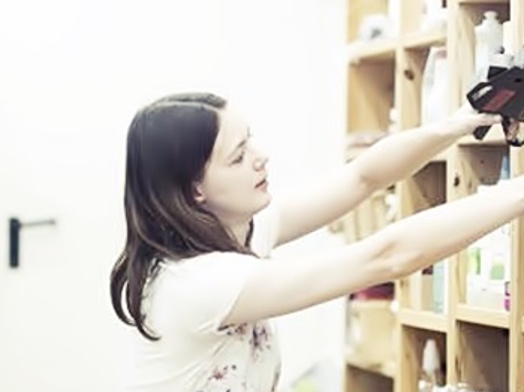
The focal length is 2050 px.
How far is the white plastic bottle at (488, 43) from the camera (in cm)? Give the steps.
Edge pixels: (488, 10), (485, 80)
Actual size ≈ 13.5 cm
Size in pixels = √((488 - 485)² + (80 - 10)²) = 70 px
Depth = focal length · actual size / size in pixels = 2050 · 13.5 / 70 = 395.4 cm
